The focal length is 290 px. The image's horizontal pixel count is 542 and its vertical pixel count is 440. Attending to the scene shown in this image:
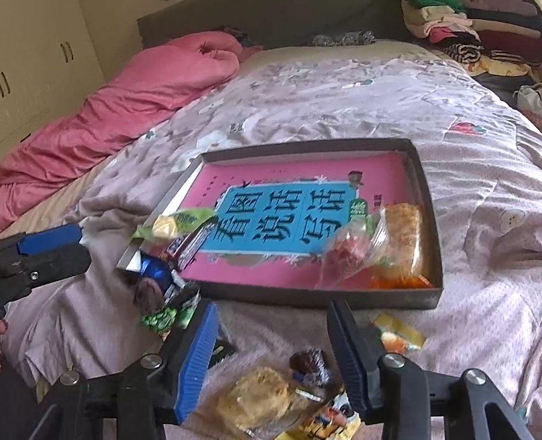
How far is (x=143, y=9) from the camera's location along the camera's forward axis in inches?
73.89

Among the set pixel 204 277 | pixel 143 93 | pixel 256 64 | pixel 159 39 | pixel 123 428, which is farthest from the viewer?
pixel 159 39

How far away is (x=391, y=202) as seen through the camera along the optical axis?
28.3cm

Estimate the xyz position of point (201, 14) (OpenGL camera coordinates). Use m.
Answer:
(-0.548, 1.628, -1.789)

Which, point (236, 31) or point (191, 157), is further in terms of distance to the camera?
point (236, 31)

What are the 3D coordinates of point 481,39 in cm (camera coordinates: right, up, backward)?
(117.3, 103.9, -103.5)

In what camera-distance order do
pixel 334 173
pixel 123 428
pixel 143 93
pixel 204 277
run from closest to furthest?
pixel 123 428
pixel 204 277
pixel 334 173
pixel 143 93

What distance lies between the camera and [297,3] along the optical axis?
1.596 meters

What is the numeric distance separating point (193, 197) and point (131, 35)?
2.666 metres

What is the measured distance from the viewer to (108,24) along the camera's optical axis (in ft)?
6.463

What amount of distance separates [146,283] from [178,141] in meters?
0.436

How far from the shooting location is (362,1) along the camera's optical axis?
57.55 inches

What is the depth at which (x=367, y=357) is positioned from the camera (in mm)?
80

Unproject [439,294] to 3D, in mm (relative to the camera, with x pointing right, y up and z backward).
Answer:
(117, -51, -169)

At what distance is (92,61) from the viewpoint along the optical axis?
7.149 ft

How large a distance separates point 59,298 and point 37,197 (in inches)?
21.31

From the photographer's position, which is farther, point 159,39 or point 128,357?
point 159,39

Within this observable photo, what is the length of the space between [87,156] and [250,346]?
0.726 meters

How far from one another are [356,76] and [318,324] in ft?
2.502

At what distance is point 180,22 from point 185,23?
0.054 m

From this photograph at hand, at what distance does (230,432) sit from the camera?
5.84 inches

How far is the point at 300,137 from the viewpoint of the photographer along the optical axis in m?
0.475

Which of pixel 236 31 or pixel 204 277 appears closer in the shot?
pixel 204 277
